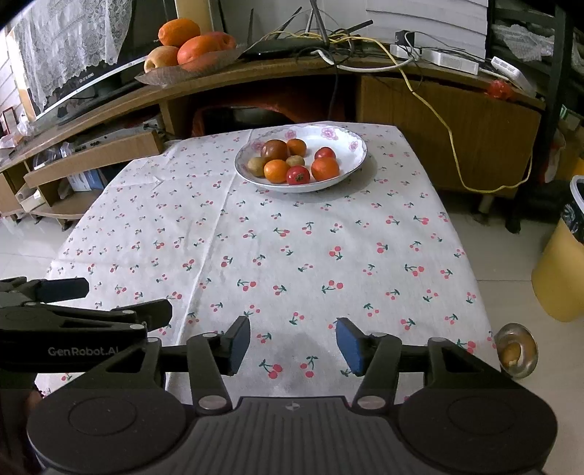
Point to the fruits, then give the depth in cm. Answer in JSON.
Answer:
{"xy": [292, 162], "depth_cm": 34.5}

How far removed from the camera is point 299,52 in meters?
0.463

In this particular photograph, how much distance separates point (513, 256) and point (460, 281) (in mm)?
567

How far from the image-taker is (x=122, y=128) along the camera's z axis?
50.7 centimetres

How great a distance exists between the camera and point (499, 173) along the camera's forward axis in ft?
1.577

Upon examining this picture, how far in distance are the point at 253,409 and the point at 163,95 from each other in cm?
57.3

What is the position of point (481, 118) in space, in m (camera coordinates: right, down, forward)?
(0.394, -0.291, 0.410)

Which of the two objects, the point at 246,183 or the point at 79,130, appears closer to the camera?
the point at 246,183

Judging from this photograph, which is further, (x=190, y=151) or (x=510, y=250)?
(x=510, y=250)

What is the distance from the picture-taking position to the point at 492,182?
1.640 feet

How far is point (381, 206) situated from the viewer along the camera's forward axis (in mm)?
305

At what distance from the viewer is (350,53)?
40.0 cm

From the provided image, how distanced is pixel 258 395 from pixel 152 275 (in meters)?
0.186

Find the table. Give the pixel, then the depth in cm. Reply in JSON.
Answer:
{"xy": [292, 255], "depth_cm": 27.4}

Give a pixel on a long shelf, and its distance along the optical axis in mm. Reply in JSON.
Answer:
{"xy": [255, 78], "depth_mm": 438}

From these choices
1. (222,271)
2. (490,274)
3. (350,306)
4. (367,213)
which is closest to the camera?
(350,306)

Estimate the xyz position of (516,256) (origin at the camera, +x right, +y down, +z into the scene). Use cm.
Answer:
(62.0, -0.3, 56.3)

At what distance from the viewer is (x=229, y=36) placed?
1.396 ft

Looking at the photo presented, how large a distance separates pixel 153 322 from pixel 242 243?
0.525ft

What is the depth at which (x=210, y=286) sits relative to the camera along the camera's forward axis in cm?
26.2

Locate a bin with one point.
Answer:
(562, 270)
